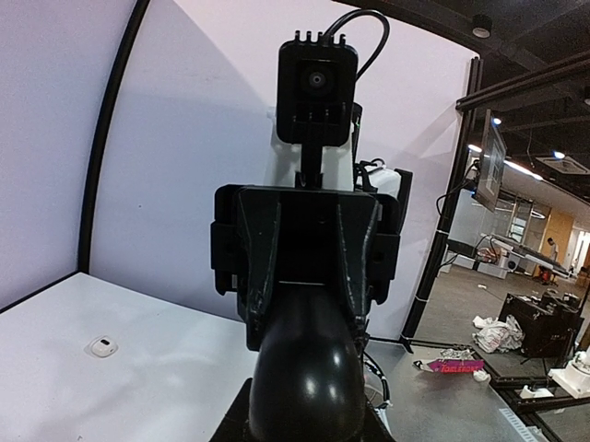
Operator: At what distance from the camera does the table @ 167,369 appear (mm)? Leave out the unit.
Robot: 532
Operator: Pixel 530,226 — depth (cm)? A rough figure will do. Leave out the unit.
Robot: 392
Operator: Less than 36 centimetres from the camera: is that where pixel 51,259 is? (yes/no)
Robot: no
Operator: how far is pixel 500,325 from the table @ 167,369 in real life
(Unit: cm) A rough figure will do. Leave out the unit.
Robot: 334
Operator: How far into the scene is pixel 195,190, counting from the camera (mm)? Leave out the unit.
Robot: 827
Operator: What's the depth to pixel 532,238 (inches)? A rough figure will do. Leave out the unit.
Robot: 156
